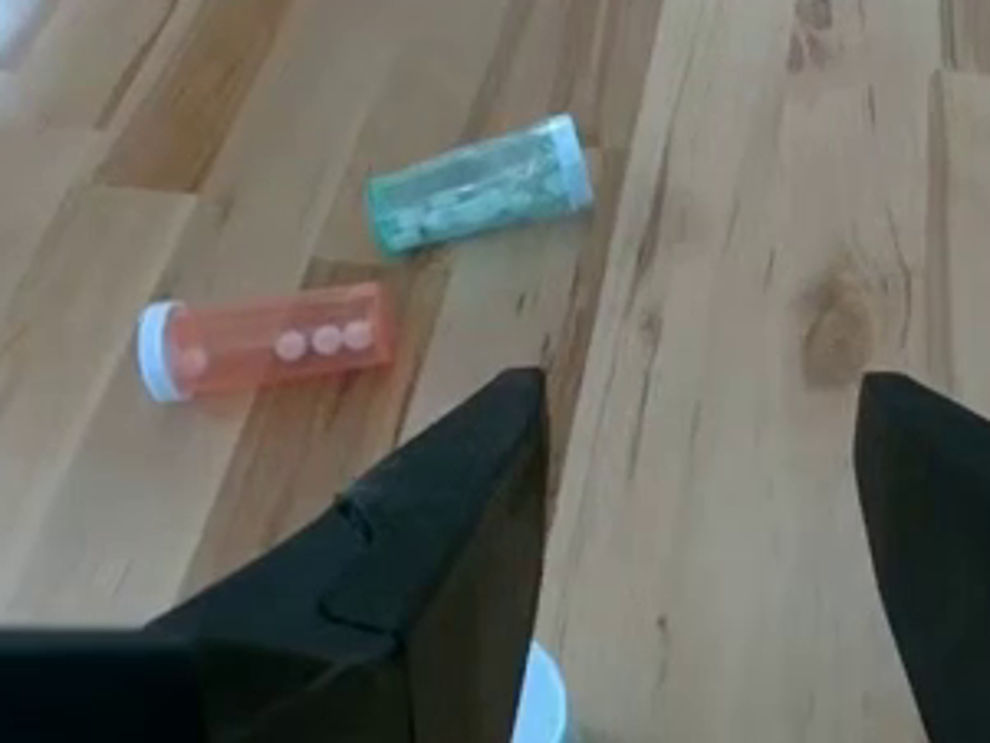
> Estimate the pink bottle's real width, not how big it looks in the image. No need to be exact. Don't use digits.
two centimetres
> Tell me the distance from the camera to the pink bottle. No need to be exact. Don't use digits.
twenty-eight centimetres
